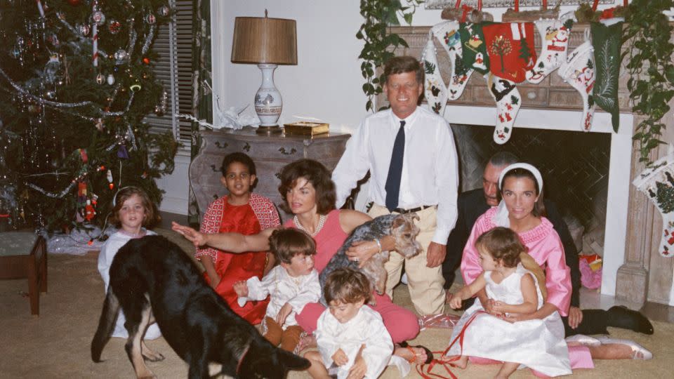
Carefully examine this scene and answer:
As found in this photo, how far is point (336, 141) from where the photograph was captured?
16.6ft

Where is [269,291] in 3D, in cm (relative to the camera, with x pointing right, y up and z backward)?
(-35, -53, -334)

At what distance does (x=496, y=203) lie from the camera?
3.80 meters

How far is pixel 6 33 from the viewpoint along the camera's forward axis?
5.07 meters

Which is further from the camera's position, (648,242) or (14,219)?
(14,219)

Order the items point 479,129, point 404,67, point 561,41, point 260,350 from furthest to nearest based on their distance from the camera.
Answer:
point 479,129 > point 561,41 > point 404,67 > point 260,350

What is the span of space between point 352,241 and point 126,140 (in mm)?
3203

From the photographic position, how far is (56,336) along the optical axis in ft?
12.1

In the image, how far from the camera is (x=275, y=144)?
4.89 metres

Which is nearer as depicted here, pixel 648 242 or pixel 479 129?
pixel 648 242

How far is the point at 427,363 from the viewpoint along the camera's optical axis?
10.8 ft

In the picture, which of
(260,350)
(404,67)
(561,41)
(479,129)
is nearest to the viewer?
(260,350)

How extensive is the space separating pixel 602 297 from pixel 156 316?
308 centimetres

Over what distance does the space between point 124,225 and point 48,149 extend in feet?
7.24

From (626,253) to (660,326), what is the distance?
590 millimetres

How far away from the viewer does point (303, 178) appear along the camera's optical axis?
10.9 feet

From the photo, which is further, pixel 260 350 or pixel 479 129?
pixel 479 129

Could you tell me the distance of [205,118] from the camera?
6055mm

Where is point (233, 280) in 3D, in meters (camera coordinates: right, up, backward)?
(-0.64, -0.56, -3.97)

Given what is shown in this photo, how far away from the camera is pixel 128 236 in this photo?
367 cm

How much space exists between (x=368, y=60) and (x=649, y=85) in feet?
6.58

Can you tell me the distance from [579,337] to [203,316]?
6.53 feet

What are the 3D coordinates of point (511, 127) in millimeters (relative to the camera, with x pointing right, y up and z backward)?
(1222, 435, -4484)
